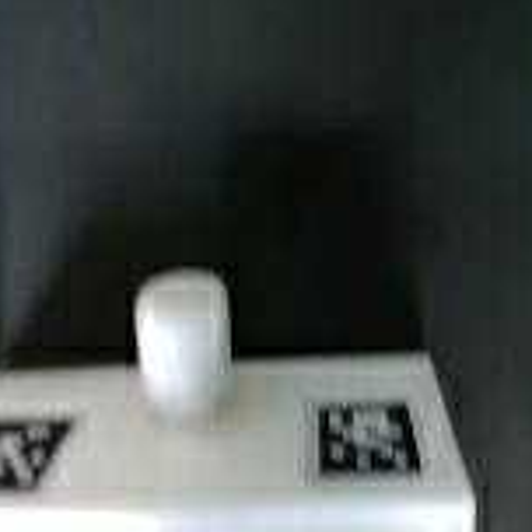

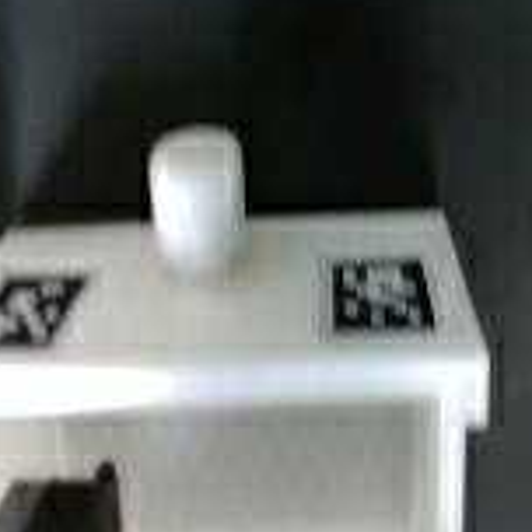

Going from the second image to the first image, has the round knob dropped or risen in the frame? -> dropped
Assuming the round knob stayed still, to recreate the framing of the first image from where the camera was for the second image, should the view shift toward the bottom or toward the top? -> toward the top
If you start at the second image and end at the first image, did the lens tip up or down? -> up
